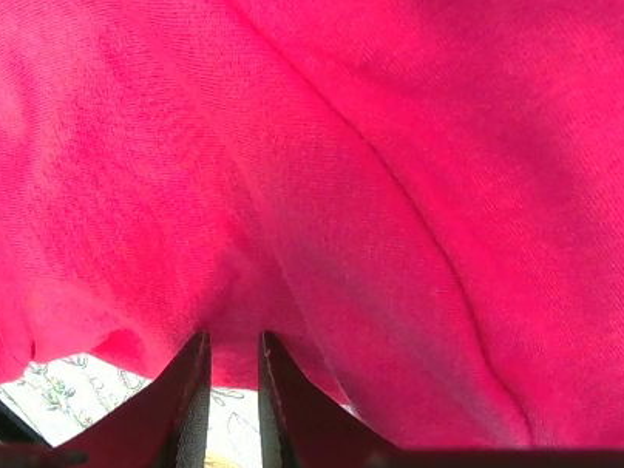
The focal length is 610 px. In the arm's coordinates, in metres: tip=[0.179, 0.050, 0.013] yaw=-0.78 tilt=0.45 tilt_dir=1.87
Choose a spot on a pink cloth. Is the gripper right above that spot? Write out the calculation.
Pink cloth: at (411, 132)
Where the gripper would land: (240, 332)
Offset right in the picture ≈ 0.032 m
Offset up in the picture ≈ 0.060 m
Picture right, in the arm's axes = (cos(yaw), sin(yaw)) = (cos(-0.78), sin(-0.78)) = (0.711, -0.703)
Picture up, in the arm's axes = (-sin(yaw), cos(yaw)) = (0.703, 0.711)
Move = offset right × picture right + offset up × picture up = 0.032 × (0.711, -0.703) + 0.060 × (0.703, 0.711) = (0.065, 0.020) m
Goal = tip + move = (0.179, 0.050) + (0.065, 0.020) = (0.244, 0.070) m
Distance to move = √(0.065² + 0.020²) = 0.068 m
Lined up (within 0.02 m)? 0.068 ≥ 0.02, so no
